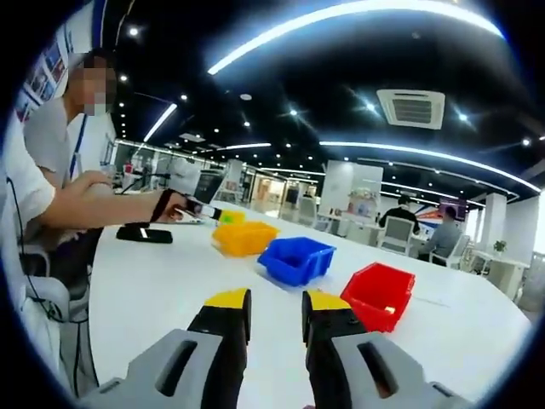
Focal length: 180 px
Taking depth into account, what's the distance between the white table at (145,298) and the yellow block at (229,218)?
around 0.277 meters

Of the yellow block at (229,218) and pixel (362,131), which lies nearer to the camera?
the yellow block at (229,218)

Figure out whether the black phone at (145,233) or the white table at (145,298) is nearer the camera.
the white table

